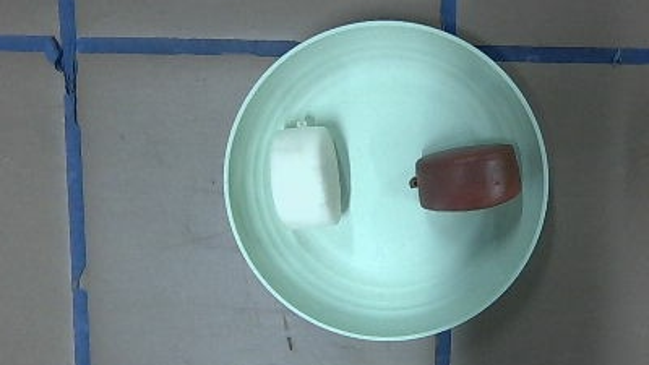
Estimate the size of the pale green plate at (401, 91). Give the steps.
Physical size ≈ 19.7 cm
Edge pixels: (226, 180), (547, 180)
Size in pixels = 547 − 226 = 321 px
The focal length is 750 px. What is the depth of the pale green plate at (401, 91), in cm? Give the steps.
Depth = focal length × physical size ÷ size in pixels = 750 × 19.7 ÷ 321 = 46.0 cm
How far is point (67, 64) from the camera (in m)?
0.475
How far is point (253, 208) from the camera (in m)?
0.474
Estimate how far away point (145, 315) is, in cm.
50.0
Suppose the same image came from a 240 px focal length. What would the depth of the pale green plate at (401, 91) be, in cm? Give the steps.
Depth = focal length × physical size ÷ size in pixels = 240 × 19.7 ÷ 321 = 14.7 cm
